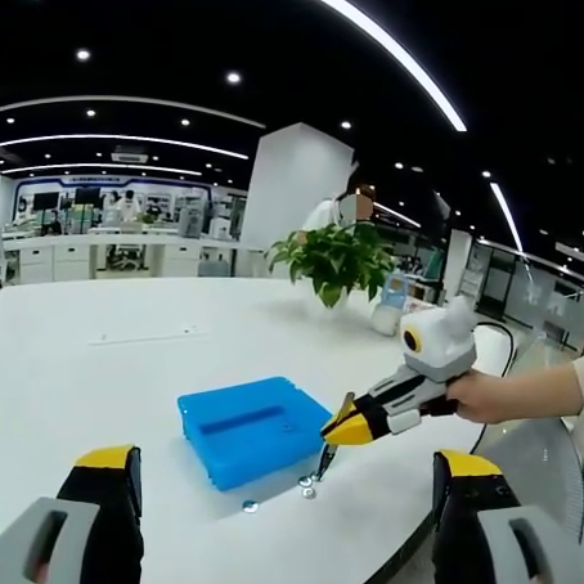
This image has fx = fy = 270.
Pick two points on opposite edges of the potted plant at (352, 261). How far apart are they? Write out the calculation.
Actual size ~ 32.1 cm
Edges: (289, 274), (389, 255)
Size in pixels = sqrt((389 - 289)**2 + (274 - 255)**2) = 102 px
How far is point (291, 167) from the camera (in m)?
2.77
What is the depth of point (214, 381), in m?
0.44
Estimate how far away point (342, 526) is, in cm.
21.9
